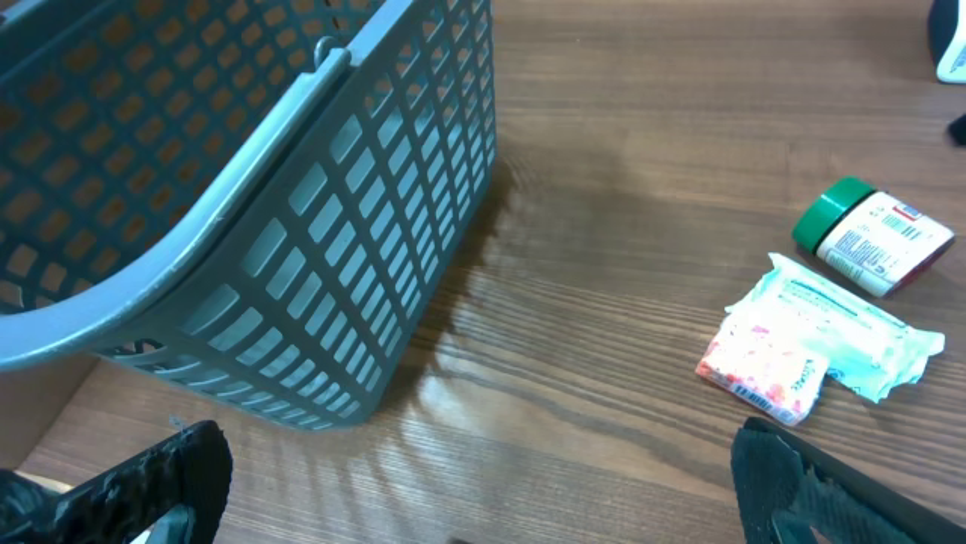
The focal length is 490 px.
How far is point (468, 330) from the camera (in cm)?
45.3
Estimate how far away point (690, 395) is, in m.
0.386
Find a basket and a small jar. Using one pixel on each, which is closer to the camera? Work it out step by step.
Basket: at (334, 118), depth ≈ 22.5 cm
Small jar: at (867, 233), depth ≈ 37.6 cm
Depths: 22.5 < 37.6
Answer: basket
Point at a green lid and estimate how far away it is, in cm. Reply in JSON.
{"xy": [847, 194], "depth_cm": 39.1}
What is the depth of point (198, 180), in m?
0.467
